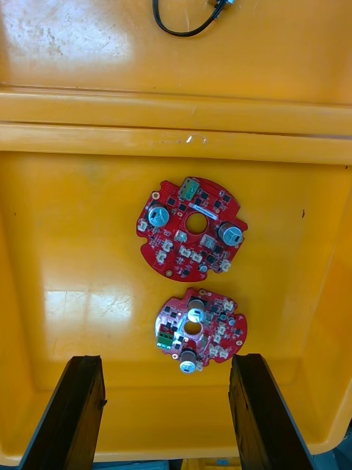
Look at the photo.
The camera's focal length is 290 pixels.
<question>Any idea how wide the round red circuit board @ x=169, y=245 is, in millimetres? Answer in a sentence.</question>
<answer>The span of the round red circuit board @ x=169, y=245 from edge to edge is 90 millimetres.</answer>
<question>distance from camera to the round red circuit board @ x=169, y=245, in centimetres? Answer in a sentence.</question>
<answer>The z-distance from the camera to the round red circuit board @ x=169, y=245 is 24.5 centimetres.</answer>
